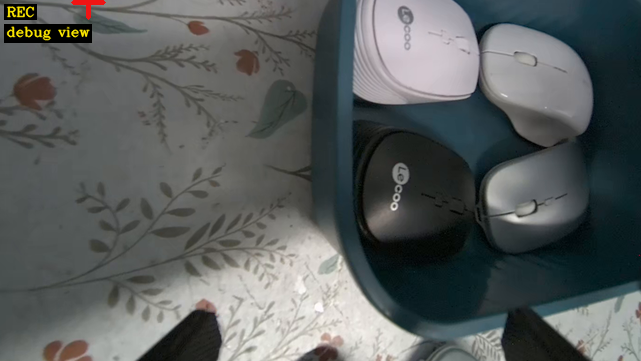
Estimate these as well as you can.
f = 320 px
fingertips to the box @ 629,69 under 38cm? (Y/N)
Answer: Y
